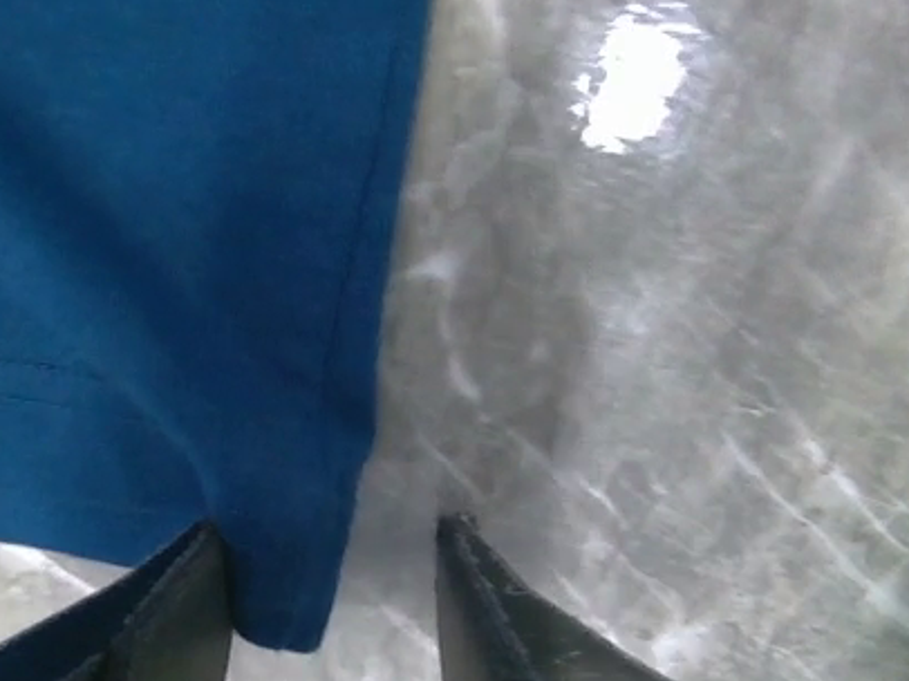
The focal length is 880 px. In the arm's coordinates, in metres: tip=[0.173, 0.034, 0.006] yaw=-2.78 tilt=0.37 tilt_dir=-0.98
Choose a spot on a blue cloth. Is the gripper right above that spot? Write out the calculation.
Blue cloth: pixel (32, 166)
Going straight down, the gripper lands at: (335, 535)
Gap right in the picture ≈ -0.042 m
Gap up in the picture ≈ 0.061 m
Picture right, in the arm's axes = (cos(yaw), sin(yaw)) = (cos(-2.78), sin(-2.78)) = (-0.935, -0.354)
Picture up, in the arm's axes = (-sin(yaw), cos(yaw)) = (0.354, -0.935)
Move = gap right × picture right + gap up × picture up = -0.042 × (-0.935, -0.354) + 0.061 × (0.354, -0.935) = (0.061, -0.042) m
Goal = tip + move = (0.173, 0.034) + (0.061, -0.042) = (0.234, -0.008) m
Distance to move = √(0.061² + (-0.042)²) = 0.074 m
Lined up (within 0.02 m)? 0.074 ≥ 0.02, so no
